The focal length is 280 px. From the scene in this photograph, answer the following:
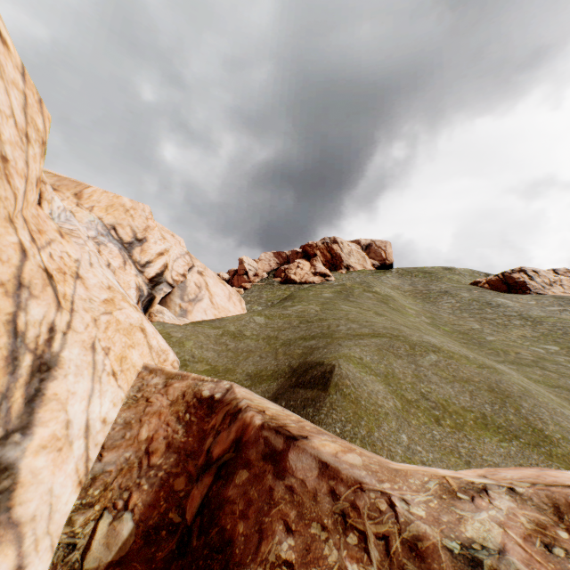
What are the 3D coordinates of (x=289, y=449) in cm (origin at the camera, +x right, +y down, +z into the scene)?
(6, 237, 411)

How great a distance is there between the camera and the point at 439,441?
6223mm

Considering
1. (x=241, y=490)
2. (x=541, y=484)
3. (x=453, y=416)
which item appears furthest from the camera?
(x=453, y=416)

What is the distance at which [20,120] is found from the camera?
17.1 feet

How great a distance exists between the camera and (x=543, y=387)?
495 inches

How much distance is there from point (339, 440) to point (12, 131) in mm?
7739

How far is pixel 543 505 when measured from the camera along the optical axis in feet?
11.6

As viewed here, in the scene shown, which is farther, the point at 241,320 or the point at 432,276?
the point at 432,276

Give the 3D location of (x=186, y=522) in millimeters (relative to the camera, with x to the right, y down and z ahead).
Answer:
(-1517, 3660, 4395)

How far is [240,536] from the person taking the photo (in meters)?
3.46

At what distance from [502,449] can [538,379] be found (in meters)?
10.8

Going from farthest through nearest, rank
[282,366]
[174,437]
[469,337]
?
[469,337]
[282,366]
[174,437]

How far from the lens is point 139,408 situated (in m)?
7.29

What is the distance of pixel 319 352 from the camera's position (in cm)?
1073

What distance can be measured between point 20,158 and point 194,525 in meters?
6.87

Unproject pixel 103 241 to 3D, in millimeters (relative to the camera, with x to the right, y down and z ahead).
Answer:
(-8367, -1994, 13156)

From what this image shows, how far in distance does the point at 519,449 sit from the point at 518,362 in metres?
13.7

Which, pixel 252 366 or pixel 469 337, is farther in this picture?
pixel 469 337

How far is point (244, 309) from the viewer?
91.4ft

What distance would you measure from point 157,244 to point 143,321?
7431 mm

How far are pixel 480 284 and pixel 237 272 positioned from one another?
183 feet

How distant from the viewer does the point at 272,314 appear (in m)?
18.5

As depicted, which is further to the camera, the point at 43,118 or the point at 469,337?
the point at 469,337
